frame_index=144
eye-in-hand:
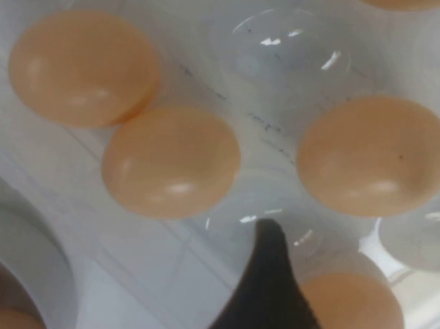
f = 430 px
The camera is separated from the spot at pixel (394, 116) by 14.7 cm.
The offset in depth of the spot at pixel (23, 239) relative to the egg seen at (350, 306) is 3.0 cm.
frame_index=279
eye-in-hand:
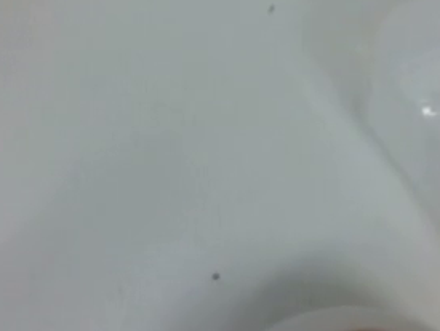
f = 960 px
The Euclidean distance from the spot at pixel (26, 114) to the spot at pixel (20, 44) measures 5.2 cm.
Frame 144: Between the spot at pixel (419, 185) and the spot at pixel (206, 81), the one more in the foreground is the spot at pixel (419, 185).
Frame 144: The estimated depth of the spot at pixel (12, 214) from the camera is 21.2 cm.
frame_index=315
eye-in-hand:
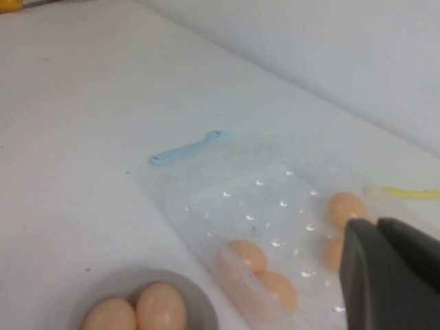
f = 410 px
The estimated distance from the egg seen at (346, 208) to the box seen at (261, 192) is 11.9 cm.
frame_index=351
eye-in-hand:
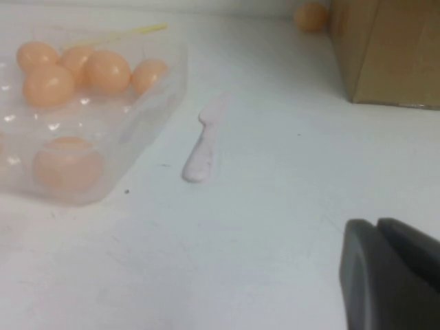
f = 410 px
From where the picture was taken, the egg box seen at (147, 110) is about 37.1 cm away.
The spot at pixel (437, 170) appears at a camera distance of 37.5 cm.
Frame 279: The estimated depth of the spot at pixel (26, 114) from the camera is 52.9 cm.
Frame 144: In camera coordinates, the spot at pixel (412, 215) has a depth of 19.0 cm.
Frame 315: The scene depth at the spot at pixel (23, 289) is 39.1 cm.
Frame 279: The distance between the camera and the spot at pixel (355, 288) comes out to 45.2 cm.
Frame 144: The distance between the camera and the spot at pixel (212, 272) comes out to 21.0 cm.
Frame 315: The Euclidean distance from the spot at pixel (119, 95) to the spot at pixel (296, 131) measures 31.0 cm.
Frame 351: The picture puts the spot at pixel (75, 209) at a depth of 32.4 cm.
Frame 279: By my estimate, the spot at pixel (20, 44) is 55.7 cm from the camera.
